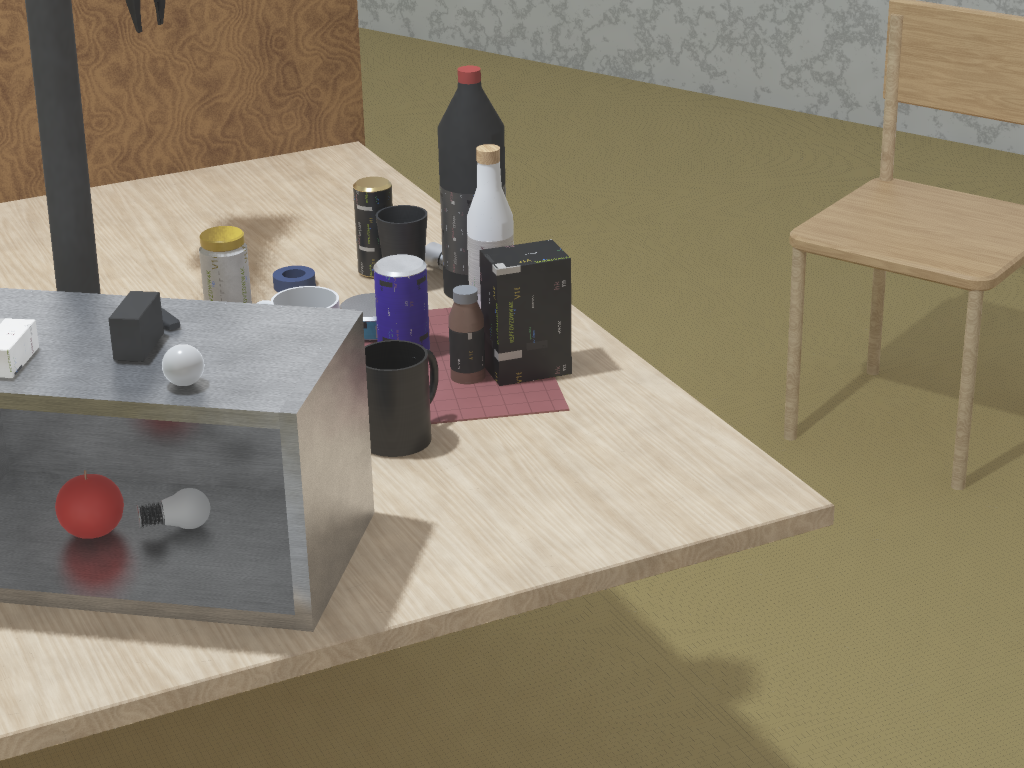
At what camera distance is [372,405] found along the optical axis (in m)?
2.19

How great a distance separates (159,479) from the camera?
2137 mm

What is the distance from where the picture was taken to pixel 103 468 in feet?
7.04

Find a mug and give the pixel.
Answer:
(400, 396)

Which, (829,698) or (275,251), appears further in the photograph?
(829,698)

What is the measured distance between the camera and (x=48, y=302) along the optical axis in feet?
6.68

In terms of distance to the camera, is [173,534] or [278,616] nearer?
[278,616]

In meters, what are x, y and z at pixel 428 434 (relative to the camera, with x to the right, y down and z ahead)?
(-0.096, 0.058, 2.231)

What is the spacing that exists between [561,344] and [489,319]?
3.69 inches

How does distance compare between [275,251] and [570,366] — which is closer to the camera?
[570,366]

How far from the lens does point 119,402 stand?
1822 millimetres

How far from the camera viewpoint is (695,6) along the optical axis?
611.3 centimetres

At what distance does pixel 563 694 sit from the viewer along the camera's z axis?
3265mm

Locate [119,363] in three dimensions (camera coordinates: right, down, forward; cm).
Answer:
(-38.4, -2.0, 189.6)

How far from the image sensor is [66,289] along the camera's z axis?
7.013 feet

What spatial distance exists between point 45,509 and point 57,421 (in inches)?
4.04

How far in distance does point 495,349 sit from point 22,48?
1.01 m

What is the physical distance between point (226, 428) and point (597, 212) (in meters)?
3.28

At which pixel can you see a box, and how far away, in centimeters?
(526, 311), 233.9 centimeters
